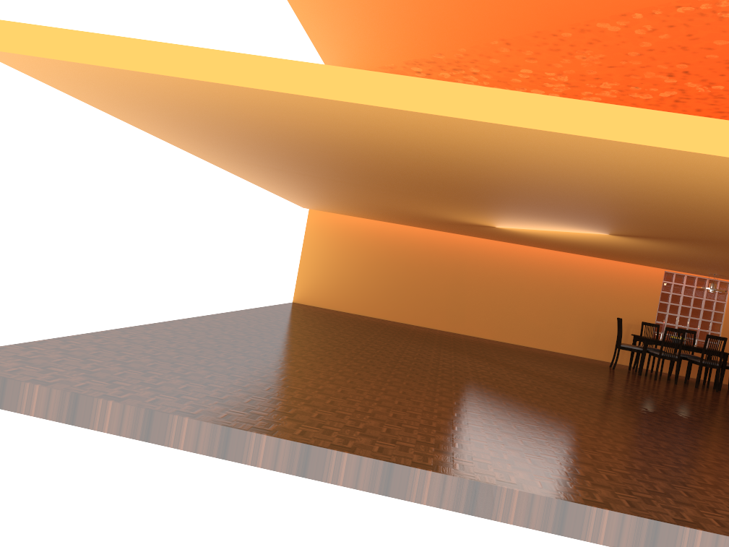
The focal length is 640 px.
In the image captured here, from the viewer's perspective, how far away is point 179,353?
496 centimetres

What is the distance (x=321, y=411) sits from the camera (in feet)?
12.9

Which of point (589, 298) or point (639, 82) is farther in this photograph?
point (589, 298)

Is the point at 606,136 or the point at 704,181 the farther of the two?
the point at 704,181

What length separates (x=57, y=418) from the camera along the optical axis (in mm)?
3375

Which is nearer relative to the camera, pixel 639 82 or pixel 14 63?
pixel 14 63

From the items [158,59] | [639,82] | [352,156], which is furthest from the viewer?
[639,82]

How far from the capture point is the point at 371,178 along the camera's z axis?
19.1ft

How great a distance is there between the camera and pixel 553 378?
7.52 m

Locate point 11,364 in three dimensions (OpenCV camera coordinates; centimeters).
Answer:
(-205, 53, 373)

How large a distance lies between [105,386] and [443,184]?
3.13m

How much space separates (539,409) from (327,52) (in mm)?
7191

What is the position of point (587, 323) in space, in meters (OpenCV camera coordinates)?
(3.86, 0.87, 11.12)

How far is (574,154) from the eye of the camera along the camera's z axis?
344 centimetres

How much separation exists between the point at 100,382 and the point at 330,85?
2117 millimetres

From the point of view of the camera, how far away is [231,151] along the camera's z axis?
5716mm

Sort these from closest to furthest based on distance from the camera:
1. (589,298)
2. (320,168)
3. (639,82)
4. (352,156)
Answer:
1. (352,156)
2. (320,168)
3. (639,82)
4. (589,298)

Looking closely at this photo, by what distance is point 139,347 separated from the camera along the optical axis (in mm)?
4937

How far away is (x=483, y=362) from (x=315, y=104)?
5209 mm

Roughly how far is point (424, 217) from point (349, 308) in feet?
10.7

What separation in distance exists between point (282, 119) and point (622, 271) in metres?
8.74

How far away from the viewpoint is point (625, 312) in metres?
11.0

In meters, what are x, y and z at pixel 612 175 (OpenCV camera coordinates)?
(1.48, -0.58, 3.83)
